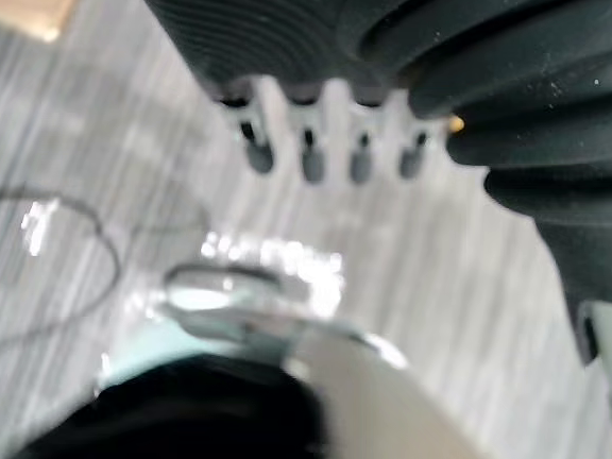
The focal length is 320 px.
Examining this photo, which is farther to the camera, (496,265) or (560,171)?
(496,265)

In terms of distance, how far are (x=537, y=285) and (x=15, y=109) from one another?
1.086 metres

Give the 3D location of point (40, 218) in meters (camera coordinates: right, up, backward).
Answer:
(-0.399, 0.016, -0.514)

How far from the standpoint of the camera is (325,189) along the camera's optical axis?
24.62 inches

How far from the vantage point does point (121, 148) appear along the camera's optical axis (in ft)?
1.782

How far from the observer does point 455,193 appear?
70.5 cm

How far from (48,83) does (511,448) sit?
1201 millimetres

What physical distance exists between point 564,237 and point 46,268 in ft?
2.074

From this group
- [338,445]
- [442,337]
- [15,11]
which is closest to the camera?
[338,445]

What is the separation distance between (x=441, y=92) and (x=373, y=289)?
61.2 cm

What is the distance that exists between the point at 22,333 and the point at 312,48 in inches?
24.93

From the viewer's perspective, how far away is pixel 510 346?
0.749 m

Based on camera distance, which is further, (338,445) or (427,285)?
(427,285)

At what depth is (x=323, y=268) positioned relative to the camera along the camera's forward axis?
0.619 metres

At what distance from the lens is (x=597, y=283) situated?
10.0 cm

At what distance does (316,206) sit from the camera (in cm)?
61.8

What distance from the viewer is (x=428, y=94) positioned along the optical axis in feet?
0.223

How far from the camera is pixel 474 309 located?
718 mm

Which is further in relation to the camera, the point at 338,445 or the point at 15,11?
the point at 15,11

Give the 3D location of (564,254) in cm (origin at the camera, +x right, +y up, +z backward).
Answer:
(8.7, -0.8, -10.4)

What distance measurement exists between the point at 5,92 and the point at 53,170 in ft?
0.419

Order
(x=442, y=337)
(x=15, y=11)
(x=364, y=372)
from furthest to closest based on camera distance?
1. (x=442, y=337)
2. (x=15, y=11)
3. (x=364, y=372)

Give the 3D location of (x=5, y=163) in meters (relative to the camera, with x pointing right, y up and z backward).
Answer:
(-0.443, 0.097, -0.507)
